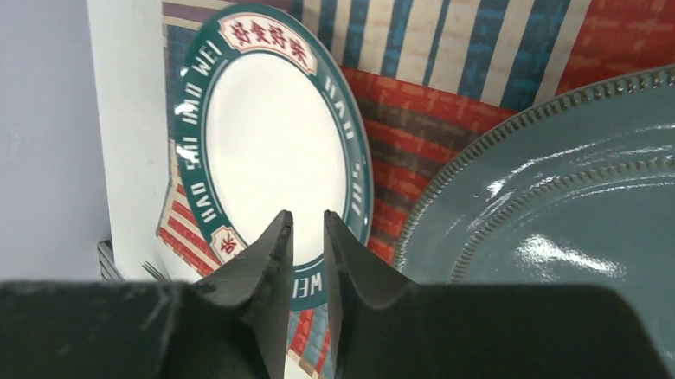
quick one: in the image, would the lettered plate at (x=273, y=145) go down or up to get to the teal plate at (x=546, y=208)? -> down
The lettered plate at (x=273, y=145) left or right of gripper? -> left
The teal plate at (x=546, y=208) is staying where it is; to get the lettered plate at (x=273, y=145) there, must it go farther from the camera or closer to it? -> closer
Seen from the wrist camera, is moving the lettered plate at (x=273, y=145) toward the teal plate at (x=546, y=208) a move to the right or to the left? -> right
